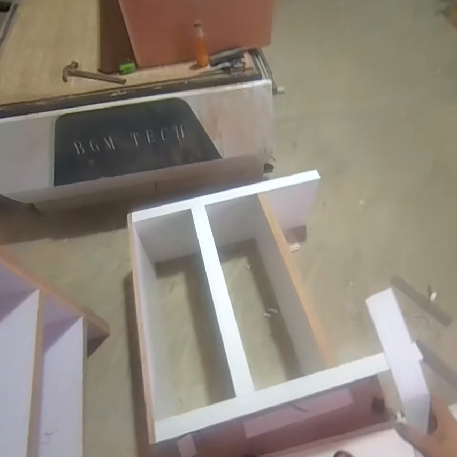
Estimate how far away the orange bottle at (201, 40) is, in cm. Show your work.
Edge pixels: (197, 19), (204, 67)
Physical size ~ 20.8 cm
Size in pixels = sqrt((204 - 197)**2 + (67 - 19)**2) = 49 px
Focal length ~ 300 px
Distance = focal length * physical size / size in pixels = 300 * 20.8 / 49 = 127.3 cm
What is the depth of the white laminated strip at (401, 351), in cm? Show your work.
Edge pixels: (379, 292), (426, 430)
Physical size ~ 24.4 cm
Size in pixels = sqrt((426 - 379)**2 + (430 - 292)**2) = 146 px
Distance = focal length * physical size / size in pixels = 300 * 24.4 / 146 = 50.1 cm
